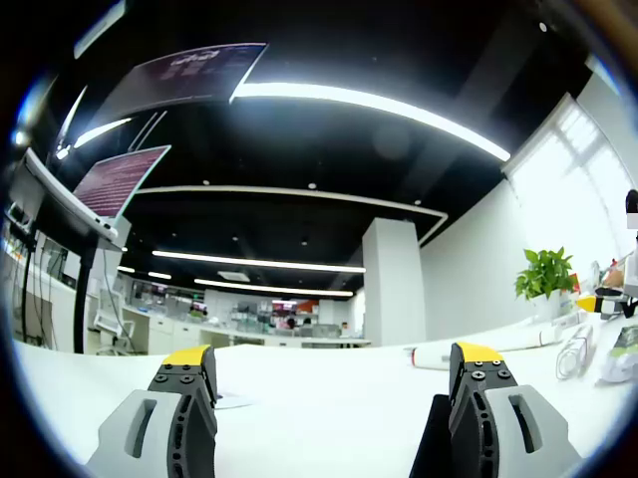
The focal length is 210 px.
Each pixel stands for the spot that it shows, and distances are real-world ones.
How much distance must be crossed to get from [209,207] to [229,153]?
1.098m

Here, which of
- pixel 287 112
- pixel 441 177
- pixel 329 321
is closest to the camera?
pixel 287 112

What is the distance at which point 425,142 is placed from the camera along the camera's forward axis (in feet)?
6.109

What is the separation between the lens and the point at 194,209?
2.792m

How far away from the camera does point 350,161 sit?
2210 mm

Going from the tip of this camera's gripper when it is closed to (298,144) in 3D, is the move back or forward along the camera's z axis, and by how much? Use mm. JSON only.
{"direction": "forward", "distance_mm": 1892}

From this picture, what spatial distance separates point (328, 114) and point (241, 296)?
448.5 cm

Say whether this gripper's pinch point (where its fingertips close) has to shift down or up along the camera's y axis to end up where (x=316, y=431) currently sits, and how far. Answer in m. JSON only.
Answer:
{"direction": "down", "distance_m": 0.094}

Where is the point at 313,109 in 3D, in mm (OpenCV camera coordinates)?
(-139, -1316, 1650)

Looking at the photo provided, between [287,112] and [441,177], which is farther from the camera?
[441,177]

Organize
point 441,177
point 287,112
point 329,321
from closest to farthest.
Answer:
1. point 287,112
2. point 441,177
3. point 329,321

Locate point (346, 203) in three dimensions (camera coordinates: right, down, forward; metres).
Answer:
(0.244, -0.634, 2.827)

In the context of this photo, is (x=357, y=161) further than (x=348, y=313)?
No

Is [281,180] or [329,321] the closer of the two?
[281,180]

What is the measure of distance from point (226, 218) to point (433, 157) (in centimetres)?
302.8

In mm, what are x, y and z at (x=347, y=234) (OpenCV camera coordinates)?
(313, -259, 3480)

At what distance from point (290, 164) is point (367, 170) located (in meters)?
0.888

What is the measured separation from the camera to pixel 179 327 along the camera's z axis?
5.673ft

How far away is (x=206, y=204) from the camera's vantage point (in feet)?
8.968

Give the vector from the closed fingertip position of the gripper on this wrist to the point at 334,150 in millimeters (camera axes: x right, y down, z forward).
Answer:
(67, -1112, 1961)

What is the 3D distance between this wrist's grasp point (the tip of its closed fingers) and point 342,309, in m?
4.712

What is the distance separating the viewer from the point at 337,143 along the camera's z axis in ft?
6.576

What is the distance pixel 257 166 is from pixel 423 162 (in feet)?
6.308

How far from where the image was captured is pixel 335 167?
2.294m

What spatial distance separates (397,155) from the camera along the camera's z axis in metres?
2.068

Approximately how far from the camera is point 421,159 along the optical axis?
2.068 metres

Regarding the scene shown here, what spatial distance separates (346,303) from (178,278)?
4.432m
